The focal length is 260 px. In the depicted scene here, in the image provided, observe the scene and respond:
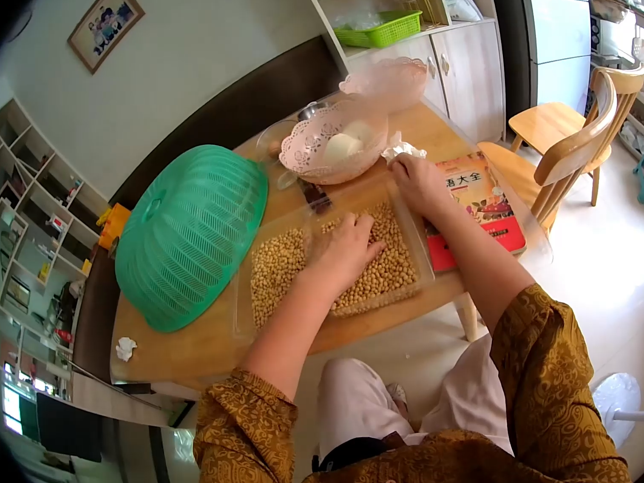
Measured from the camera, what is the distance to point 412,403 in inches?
31.44

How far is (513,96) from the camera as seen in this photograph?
990 mm

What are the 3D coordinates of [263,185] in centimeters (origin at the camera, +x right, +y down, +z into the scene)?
(-15.1, -14.3, 64.7)

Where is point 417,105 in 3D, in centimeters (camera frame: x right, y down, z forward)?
(22.1, -32.8, 53.2)

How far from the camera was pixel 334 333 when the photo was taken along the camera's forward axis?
1.204ft

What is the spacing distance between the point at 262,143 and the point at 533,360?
76.1cm

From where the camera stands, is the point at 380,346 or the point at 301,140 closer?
the point at 301,140

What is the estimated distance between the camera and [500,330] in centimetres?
23.2

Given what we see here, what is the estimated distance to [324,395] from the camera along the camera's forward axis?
0.560 metres

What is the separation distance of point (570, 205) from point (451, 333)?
840mm

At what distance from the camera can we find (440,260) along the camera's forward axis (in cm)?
34.6

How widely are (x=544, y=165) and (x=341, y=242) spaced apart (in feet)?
0.979

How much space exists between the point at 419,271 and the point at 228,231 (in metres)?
0.390

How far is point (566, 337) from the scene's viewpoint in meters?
0.171

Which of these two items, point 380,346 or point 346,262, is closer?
point 346,262

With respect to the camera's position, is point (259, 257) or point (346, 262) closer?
point (346, 262)

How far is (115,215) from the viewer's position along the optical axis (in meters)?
1.329

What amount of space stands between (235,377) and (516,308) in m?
0.331

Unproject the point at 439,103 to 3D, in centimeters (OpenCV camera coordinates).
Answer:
(55.9, -68.0, 105.0)

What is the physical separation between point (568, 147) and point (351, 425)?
0.639m

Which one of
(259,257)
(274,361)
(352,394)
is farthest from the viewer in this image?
(352,394)

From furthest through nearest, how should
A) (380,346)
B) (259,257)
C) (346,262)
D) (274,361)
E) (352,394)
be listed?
(380,346)
(352,394)
(259,257)
(346,262)
(274,361)

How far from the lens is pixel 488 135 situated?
50.72 inches
